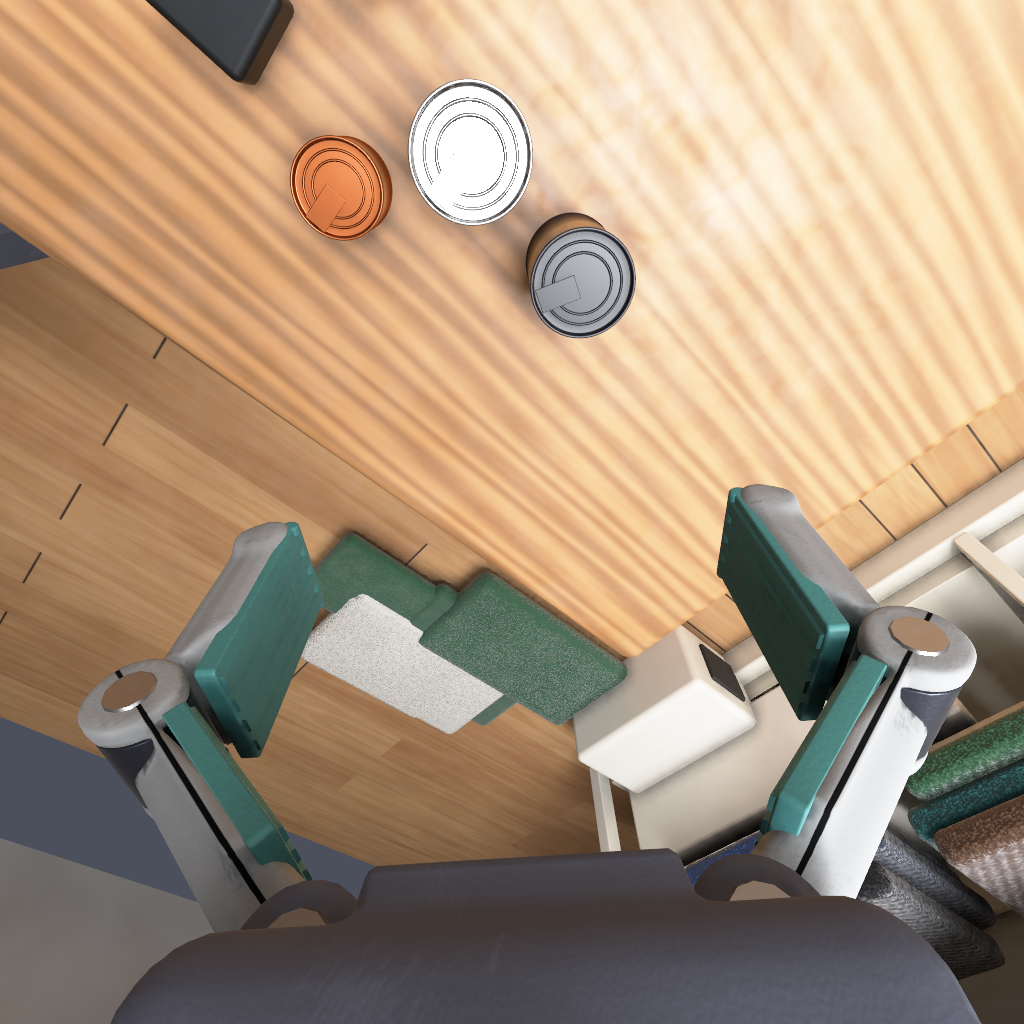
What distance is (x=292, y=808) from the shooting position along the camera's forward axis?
6.656ft

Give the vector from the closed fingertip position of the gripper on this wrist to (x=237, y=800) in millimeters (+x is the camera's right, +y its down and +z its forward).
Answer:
(-36, 30, -61)

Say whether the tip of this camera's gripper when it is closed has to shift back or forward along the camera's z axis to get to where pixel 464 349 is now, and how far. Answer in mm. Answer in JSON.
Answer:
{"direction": "forward", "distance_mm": 298}

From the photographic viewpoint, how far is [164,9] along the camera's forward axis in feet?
1.00

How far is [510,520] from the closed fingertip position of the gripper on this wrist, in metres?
0.38

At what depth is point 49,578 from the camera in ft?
4.79

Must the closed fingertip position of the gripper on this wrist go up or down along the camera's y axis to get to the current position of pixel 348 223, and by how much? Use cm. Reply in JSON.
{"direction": "up", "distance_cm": 18.8}

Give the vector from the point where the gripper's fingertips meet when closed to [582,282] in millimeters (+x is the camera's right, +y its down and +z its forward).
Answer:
(41, -142, 201)

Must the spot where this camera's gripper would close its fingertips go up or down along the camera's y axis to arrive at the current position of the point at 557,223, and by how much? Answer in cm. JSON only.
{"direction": "up", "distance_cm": 18.8}

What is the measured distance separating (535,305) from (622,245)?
58 millimetres

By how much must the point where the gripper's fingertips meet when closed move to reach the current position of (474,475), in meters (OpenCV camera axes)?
(-0.033, -0.039, 0.357)

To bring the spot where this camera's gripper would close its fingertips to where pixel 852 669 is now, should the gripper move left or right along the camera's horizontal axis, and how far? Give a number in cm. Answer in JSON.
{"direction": "right", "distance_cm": 4.9}

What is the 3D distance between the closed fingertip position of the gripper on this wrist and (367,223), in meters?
0.31

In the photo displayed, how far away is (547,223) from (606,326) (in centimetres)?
9.1

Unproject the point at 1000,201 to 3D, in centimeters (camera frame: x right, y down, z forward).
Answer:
(32.7, -20.8, 38.5)

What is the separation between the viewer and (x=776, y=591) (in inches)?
4.29

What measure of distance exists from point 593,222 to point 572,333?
71 mm

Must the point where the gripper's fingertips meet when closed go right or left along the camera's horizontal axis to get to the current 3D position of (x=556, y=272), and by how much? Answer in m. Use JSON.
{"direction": "right", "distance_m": 0.025}

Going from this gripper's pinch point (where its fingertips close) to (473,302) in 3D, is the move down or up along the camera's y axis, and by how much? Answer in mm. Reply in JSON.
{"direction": "up", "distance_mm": 159}

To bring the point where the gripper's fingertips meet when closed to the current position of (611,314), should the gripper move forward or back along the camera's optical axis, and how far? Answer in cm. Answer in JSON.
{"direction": "forward", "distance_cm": 21.1}
